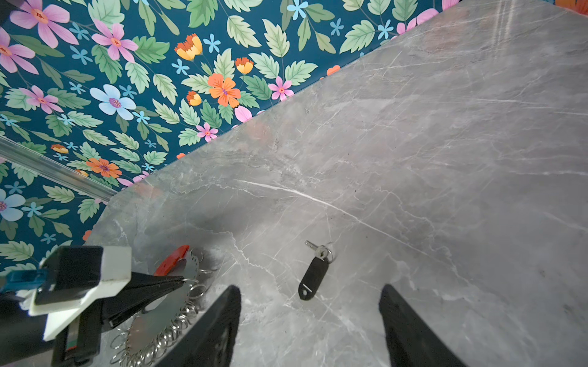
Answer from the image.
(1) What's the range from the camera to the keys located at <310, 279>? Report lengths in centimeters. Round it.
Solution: about 23 cm
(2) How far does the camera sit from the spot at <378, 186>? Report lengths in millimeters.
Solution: about 258 mm
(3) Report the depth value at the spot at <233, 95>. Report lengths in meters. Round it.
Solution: about 0.51 m
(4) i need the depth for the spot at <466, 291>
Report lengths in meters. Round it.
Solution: about 0.17 m
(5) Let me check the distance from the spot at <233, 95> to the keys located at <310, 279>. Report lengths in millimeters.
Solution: about 449 mm
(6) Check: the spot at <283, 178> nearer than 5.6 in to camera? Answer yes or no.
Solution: no
